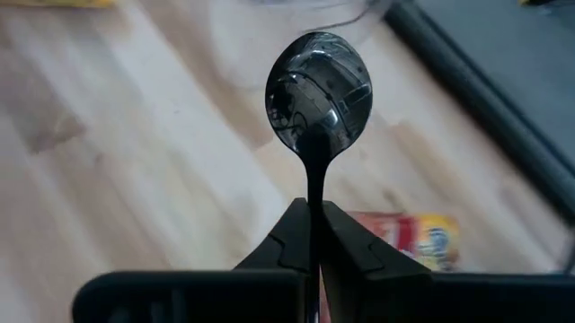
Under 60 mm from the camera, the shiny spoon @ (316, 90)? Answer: No
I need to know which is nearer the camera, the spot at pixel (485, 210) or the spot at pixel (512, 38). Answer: The spot at pixel (485, 210)
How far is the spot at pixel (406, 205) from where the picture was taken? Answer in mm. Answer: 265 mm
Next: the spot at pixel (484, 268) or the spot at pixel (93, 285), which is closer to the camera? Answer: The spot at pixel (93, 285)
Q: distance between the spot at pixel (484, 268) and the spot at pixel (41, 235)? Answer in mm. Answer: 353 mm
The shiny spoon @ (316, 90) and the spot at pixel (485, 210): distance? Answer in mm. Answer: 271 mm
